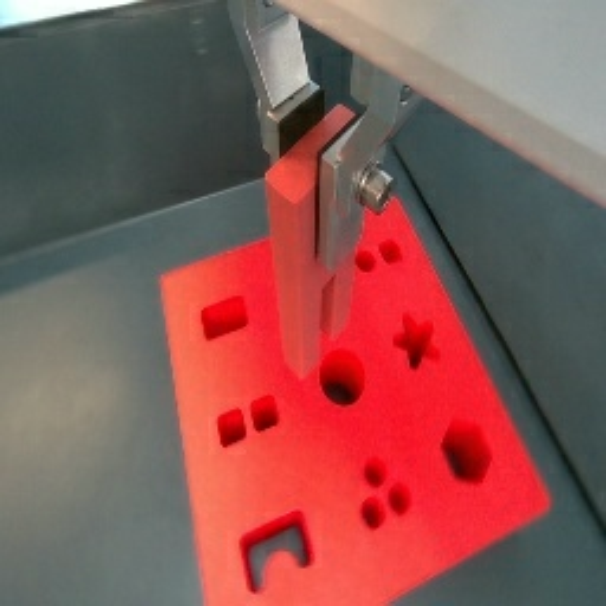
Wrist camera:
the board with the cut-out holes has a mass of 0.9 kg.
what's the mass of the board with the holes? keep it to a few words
0.9 kg
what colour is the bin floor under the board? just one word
grey
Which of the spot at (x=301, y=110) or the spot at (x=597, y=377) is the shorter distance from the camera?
The spot at (x=301, y=110)
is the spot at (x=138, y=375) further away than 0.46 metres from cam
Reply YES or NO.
NO
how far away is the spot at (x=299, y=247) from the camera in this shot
About 0.133 metres
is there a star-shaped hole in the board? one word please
yes
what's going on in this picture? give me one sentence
a metal gripper is holding a long peg above a flat red board with holes of different shapes, inside a grey bin.
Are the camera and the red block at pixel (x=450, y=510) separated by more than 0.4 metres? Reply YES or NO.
NO
